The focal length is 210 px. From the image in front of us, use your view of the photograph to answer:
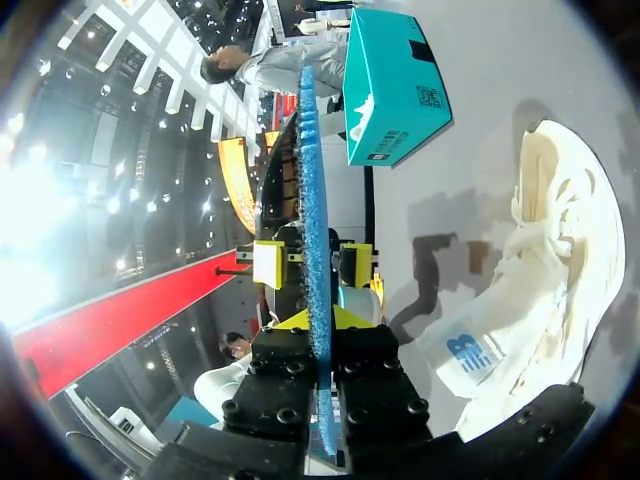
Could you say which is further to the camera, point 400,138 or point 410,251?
point 410,251

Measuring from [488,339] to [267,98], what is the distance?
844.1cm

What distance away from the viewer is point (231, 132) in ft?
21.291

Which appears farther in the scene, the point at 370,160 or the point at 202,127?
the point at 202,127

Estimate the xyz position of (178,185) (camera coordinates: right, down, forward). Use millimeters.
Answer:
(-4041, -1284, 4872)

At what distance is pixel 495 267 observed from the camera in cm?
20.3

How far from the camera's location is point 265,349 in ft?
0.242

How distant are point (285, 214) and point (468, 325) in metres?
2.688

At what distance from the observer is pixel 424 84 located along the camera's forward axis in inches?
10.30

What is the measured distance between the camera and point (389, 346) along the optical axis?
74 mm

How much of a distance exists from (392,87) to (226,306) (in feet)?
23.343

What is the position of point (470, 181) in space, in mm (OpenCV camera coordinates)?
(221, -74, 253)

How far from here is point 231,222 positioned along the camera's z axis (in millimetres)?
6561

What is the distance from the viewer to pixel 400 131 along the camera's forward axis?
349mm

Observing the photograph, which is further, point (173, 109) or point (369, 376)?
point (173, 109)

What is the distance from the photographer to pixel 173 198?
473.1cm

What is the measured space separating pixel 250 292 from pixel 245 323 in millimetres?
1138

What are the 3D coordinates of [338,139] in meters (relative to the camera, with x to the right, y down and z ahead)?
(0.204, -1.151, 2.484)

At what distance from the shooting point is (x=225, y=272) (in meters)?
6.123

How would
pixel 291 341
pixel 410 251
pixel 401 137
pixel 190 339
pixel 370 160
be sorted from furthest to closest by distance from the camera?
pixel 190 339 > pixel 370 160 > pixel 410 251 > pixel 401 137 > pixel 291 341

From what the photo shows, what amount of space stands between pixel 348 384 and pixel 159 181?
610.8 cm

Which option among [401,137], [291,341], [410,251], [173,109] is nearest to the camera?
[291,341]

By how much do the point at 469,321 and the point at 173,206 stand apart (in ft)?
20.611
